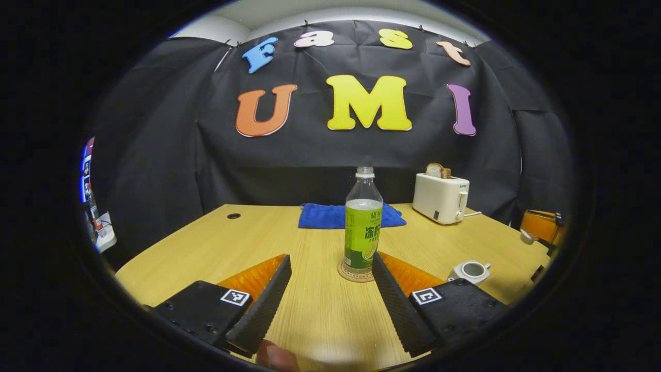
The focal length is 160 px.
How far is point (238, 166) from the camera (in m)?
0.62
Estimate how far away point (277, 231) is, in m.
0.42
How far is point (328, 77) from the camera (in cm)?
55.3
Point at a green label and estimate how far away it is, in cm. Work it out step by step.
Pixel: (361, 221)
Edges: (344, 237), (378, 238)
Apparent size = √((378 - 344)² + (238 - 237)²) = 34 px
Real size ≈ 5.2 cm
Distance from the camera = focal length · real size / apparent size = 160 · 5.2 / 34 = 24.5 cm
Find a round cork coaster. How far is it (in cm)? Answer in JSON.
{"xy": [361, 278], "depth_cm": 23.6}
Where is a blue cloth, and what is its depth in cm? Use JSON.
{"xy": [320, 216], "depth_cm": 52.1}
